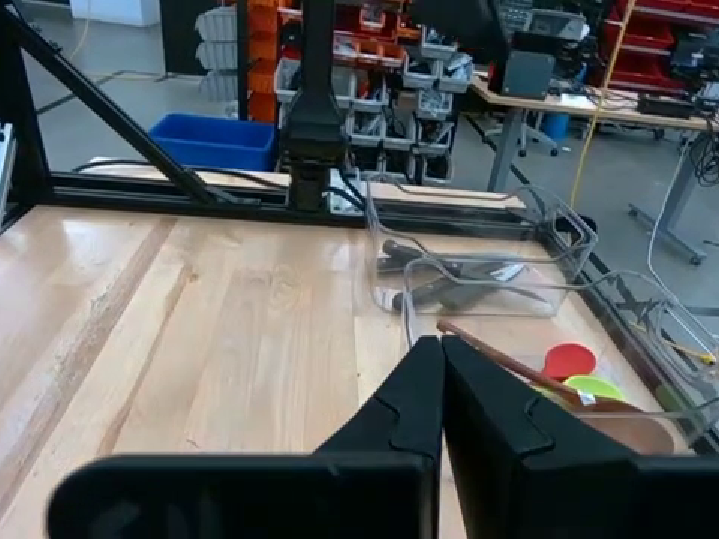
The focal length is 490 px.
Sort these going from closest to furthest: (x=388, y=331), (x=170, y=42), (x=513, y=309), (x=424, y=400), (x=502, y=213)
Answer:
1. (x=424, y=400)
2. (x=388, y=331)
3. (x=513, y=309)
4. (x=502, y=213)
5. (x=170, y=42)

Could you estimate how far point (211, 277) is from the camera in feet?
1.859

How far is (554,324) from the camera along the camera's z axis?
21.85 inches

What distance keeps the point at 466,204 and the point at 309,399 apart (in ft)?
1.570

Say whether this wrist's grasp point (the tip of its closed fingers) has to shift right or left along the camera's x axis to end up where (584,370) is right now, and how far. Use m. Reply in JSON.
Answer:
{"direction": "right", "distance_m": 0.209}

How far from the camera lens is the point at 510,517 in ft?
0.194

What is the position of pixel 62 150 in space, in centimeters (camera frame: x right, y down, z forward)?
(-169.4, -68.1, 284.9)

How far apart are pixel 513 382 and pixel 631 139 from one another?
581.9 cm

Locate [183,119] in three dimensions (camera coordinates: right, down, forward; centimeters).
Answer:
(-86.1, -74.1, 242.4)

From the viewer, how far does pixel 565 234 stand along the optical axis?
2.247ft

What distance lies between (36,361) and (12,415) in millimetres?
60

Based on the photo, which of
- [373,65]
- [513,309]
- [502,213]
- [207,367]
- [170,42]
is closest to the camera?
[207,367]

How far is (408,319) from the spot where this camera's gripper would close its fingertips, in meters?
0.420

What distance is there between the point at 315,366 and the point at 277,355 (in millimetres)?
38

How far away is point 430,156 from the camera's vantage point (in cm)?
233.5

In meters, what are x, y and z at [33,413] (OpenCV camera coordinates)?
(-0.252, 0.112, 0.387)

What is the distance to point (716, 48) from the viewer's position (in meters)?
3.471

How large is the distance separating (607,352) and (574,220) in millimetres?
224

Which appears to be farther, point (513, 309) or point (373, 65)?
point (373, 65)

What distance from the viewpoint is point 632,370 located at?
19.50 inches

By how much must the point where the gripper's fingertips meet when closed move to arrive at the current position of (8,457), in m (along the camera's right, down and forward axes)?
(-0.266, 0.114, 0.246)

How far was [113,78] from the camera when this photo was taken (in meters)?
4.150

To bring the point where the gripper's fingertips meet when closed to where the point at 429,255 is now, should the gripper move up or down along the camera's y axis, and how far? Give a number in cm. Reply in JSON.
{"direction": "up", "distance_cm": 3.7}

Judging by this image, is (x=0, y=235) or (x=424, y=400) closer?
(x=424, y=400)

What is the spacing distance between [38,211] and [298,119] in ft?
1.194

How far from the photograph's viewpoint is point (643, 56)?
11.735ft

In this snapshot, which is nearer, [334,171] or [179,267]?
[179,267]
